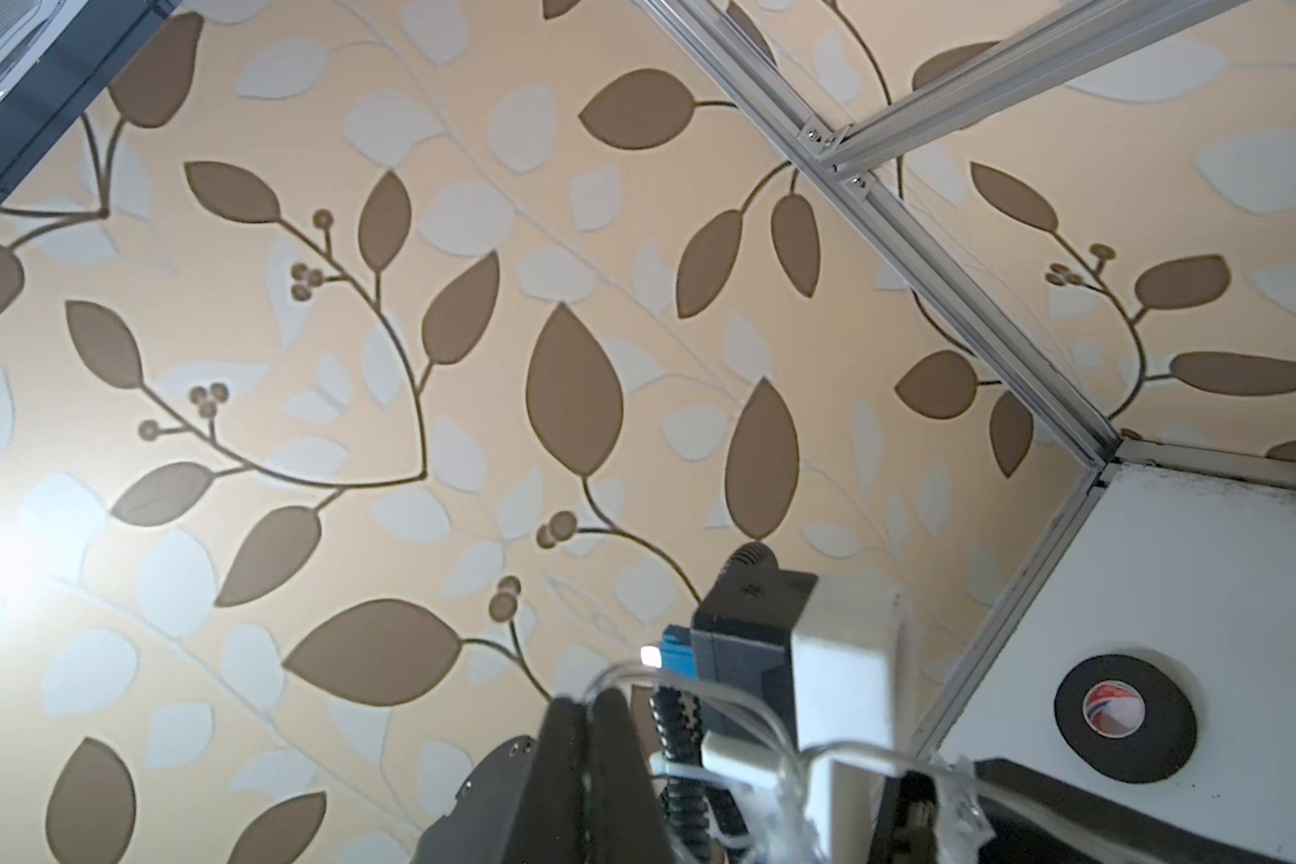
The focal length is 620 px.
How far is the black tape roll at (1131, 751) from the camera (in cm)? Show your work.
Actual size ≈ 8.9 cm
Edge pixels: (1086, 762), (1166, 675)
Size in pixels = sqrt((1166 - 1086)^2 + (762 - 675)^2) = 118 px
Distance from the camera = focal length * actual size / size in pixels = 620 * 8.9 / 118 = 46.8 cm
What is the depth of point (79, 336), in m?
0.541
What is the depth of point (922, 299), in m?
0.661
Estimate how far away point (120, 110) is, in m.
0.542
